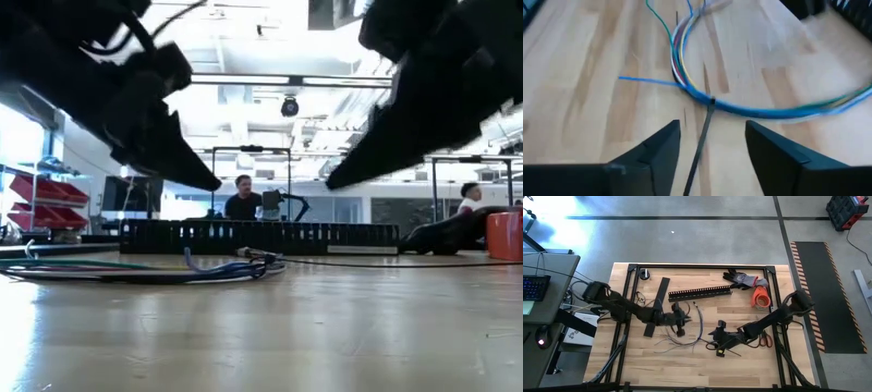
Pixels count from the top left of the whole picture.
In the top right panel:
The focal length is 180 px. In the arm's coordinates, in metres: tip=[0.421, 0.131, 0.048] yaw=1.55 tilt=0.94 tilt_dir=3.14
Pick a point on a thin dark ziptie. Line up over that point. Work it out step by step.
Thin dark ziptie: pixel (705, 122)
Spot straight below the gripper: (710, 157)
Gap right in the image ≈ -0.004 m
Gap up in the image ≈ 0.035 m
Image right, in the arm's axes = (cos(yaw), sin(yaw)) = (cos(1.55), sin(1.55)) = (0.021, 1.000)
Image up, in the arm's axes = (-sin(yaw), cos(yaw)) = (-1.000, 0.021)
Move = gap right × image right + gap up × image up = -0.004 × (0.021, 1.000) + 0.035 × (-1.000, 0.021) = (-0.035, -0.003) m
Target = tip + move = (0.421, 0.131) + (-0.035, -0.003) = (0.386, 0.128) m
Length of the move = √((-0.035)² + (-0.003)²) = 0.035 m
Lined up before the move (within 0.02 m)? 0.035 ≥ 0.02, so no
